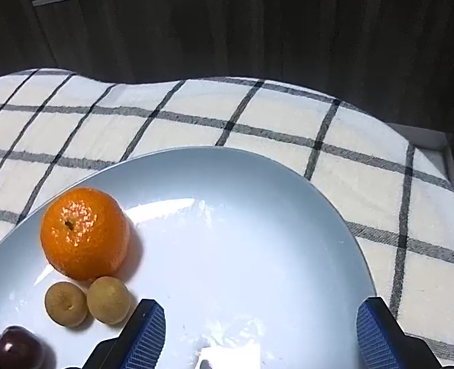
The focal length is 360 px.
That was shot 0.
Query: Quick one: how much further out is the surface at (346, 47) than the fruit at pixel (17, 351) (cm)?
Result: About 51.6 centimetres
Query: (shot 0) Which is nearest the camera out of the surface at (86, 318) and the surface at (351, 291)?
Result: The surface at (351, 291)
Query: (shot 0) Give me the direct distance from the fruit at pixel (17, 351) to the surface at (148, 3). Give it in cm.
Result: About 70.6 centimetres
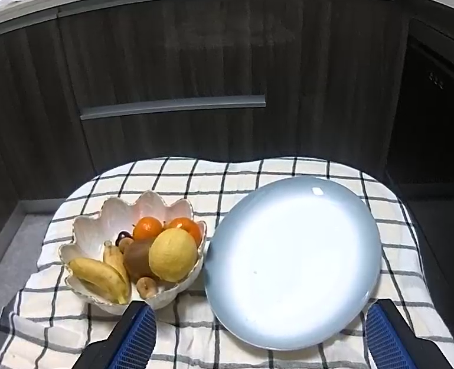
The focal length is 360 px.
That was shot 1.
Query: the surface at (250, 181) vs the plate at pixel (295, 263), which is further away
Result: The surface at (250, 181)
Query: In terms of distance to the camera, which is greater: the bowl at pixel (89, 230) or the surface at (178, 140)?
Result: The surface at (178, 140)
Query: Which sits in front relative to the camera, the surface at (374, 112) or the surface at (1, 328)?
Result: The surface at (1, 328)
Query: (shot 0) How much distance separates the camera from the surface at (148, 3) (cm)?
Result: About 67.9 centimetres
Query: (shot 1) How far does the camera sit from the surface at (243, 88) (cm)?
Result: About 103.8 centimetres
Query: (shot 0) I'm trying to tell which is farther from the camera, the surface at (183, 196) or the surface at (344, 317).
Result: The surface at (183, 196)
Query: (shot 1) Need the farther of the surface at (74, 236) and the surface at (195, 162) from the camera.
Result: The surface at (195, 162)
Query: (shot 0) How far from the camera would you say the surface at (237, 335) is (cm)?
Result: About 16.1 centimetres
